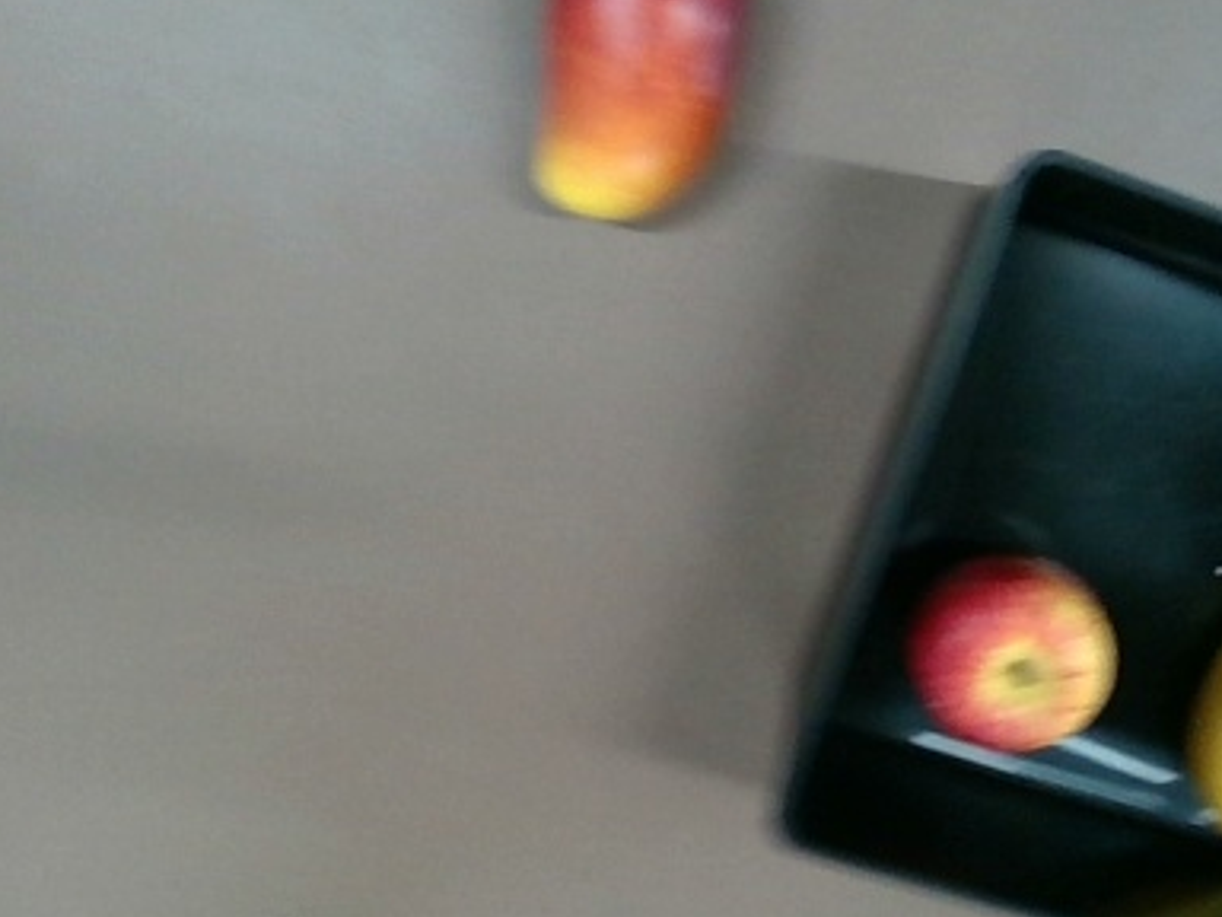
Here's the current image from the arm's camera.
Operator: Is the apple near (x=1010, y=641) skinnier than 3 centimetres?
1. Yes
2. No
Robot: 2
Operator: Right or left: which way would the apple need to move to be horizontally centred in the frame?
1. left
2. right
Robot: 1
